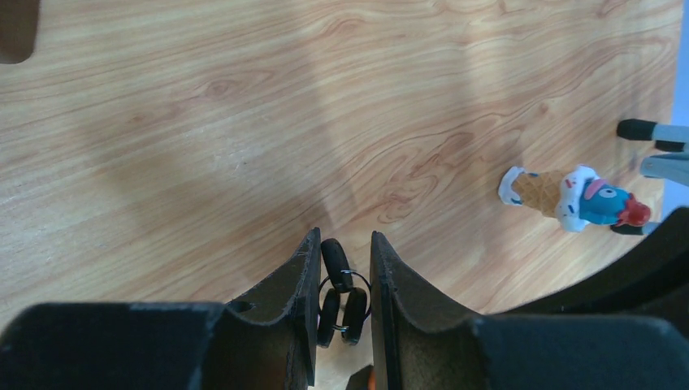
Input: what depth is the surface at [137, 147] at
Tell me briefly.
Output: Approximately 11.8 cm.
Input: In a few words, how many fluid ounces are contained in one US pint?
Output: 16 US fluid ounces.
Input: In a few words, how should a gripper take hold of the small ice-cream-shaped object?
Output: Gently, across its narrow middle.
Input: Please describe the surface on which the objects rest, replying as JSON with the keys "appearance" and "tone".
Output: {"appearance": "wood grain", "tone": "light brown"}
Input: What is the depth value of the surface at [280, 197]? Tell me briefly.
Output: The depth is 15.0 cm.
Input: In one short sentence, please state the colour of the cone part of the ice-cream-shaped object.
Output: The cone part is tan.
Input: farther from camera: the surface at [151, 237] than the ice-cream-cone toy @ [573, 197]? True or false?
Output: false
